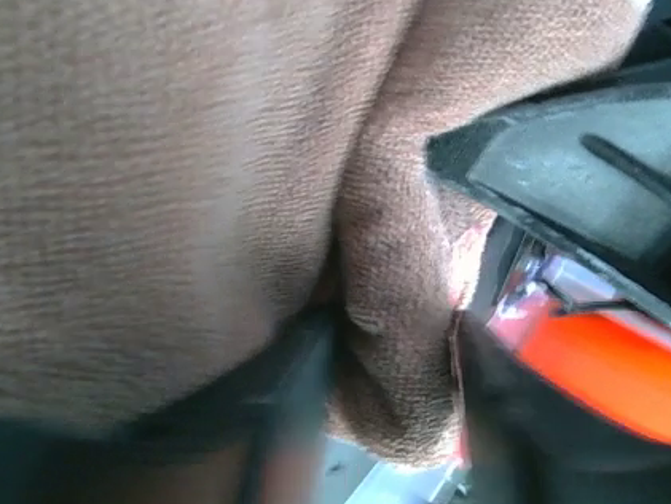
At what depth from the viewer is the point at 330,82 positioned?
0.357ft

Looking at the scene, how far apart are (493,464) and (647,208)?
7.2 cm

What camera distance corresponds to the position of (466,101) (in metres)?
0.11

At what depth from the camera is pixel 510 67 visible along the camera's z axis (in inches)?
4.38

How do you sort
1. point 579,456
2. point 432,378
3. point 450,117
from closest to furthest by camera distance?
1. point 579,456
2. point 450,117
3. point 432,378

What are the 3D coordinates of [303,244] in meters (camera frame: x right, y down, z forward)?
(-0.006, -0.001, 0.123)

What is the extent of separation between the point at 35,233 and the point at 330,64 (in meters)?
0.05

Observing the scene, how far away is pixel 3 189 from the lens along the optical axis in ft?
0.27

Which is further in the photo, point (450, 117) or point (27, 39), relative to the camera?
point (450, 117)

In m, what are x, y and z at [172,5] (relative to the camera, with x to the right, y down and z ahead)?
(-0.021, -0.033, 0.084)

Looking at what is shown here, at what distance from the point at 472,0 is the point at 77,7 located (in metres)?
0.06

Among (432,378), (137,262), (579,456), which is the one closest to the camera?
(579,456)

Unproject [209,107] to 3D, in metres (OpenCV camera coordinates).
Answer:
(-0.018, -0.021, 0.094)

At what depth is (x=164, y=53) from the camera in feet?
0.28

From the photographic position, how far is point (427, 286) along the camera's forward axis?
0.423ft

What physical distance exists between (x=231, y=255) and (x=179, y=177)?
0.81 inches

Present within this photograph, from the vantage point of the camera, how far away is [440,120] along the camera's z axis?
117mm

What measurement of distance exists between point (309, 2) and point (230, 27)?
0.02m

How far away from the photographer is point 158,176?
9.2 centimetres

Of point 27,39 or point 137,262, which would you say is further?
point 137,262

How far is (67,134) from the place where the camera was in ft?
0.27

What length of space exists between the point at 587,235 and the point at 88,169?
109 millimetres

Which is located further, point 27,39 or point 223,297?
point 223,297
